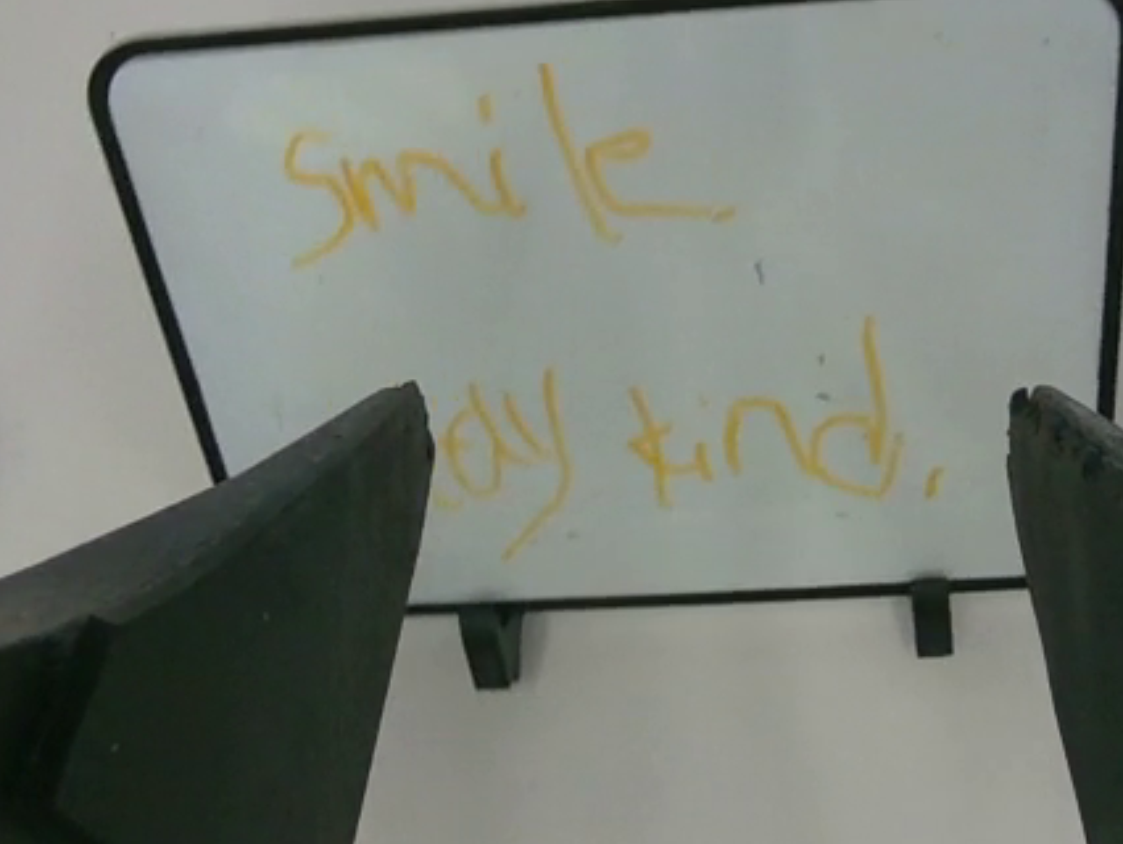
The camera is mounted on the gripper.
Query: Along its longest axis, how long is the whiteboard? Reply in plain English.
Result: 29.7 cm or so.
